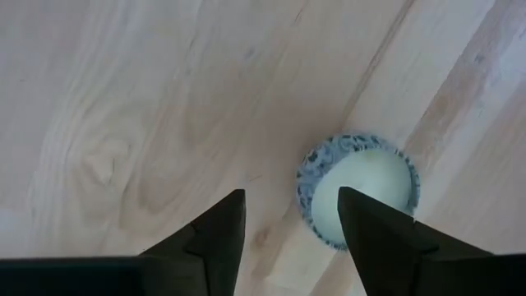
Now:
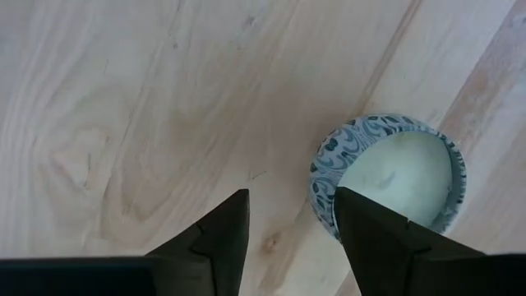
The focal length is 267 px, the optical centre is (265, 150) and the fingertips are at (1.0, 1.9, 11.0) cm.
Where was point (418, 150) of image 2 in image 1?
[383, 163]
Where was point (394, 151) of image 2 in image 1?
[364, 163]
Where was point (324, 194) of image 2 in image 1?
[305, 196]
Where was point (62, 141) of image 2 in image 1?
[92, 147]
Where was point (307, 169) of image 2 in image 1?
[294, 175]
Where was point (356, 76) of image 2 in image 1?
[337, 99]
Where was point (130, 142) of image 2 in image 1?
[148, 149]
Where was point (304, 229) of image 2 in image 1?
[290, 225]
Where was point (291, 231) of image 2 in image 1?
[279, 226]
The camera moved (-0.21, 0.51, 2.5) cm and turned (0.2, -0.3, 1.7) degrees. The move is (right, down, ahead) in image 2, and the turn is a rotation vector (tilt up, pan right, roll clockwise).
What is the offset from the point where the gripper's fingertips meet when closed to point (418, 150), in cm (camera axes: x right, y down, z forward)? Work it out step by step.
In image 1: (383, 163)
Lens distortion: small
Without the rotation = (383, 163) rotated by (-0.2, 0.3, -1.7) degrees = (385, 160)
Parallax in x = 385 − 418 = -33 px
Pixels from centre = 385 − 265 = 120 px
Depth = (focal length × move right − pixels from centre × move ahead) ÷ parallax = (267 × (-0.21) − 120 × 2.5) ÷ (-33) = (-56.07 − 300) ÷ (-33) = -356.07 ÷ (-33) = 10.8 cm
Right of the camera = (x − centre x) × depth ÷ focal length = (418 − 265) × 10.8 ÷ 267 = 6.2 cm
Down from the camera = (y − centre y) × depth ÷ focal length = (150 − 150) × 10.8 ÷ 267 = 0.0 cm
Offset = (right, down, depth) − fingertips = (6.2, 0.0, 10.8) − (1.0, 1.9, 11.0) = (5.2, -1.9, -0.2) cm
Would the fingertips close on that exact spot? no
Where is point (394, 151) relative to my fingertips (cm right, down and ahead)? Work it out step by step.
In image 1: (364, 163)
Lens distortion: small
Without the rotation = (364, 163) rotated by (-0.2, 0.3, -1.7) degrees = (366, 161)
Parallax in x = 366 − 394 = -28 px
Pixels from centre = 366 − 265 = 101 px
Depth = (focal length × move right − pixels from centre × move ahead) ÷ parallax = (267 × (-0.21) − 101 × 2.5) ÷ (-28) = (-56.07 − 252.5) ÷ (-28) = -308.57 ÷ (-28) = 11.0 cm
Right of the camera = (x − centre x) × depth ÷ focal length = (394 − 265) × 11.0 ÷ 267 = 5.3 cm
Down from the camera = (y − centre y) × depth ÷ focal length = (151 − 150) × 11.0 ÷ 267 = 0.0 cm
Offset = (right, down, depth) − fingertips = (5.3, 0.0, 11.0) − (1.0, 1.9, 11.0) = (4.3, -1.9, 0.0) cm
Would the fingertips close on that exact spot? maybe
